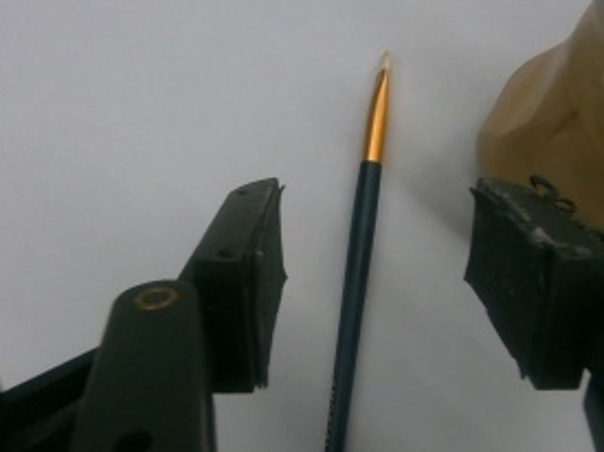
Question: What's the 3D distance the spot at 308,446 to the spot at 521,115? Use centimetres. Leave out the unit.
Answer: 11.6

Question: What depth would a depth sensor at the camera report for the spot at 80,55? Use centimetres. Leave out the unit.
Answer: 18.6

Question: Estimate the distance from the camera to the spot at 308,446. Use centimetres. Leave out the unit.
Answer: 14.7

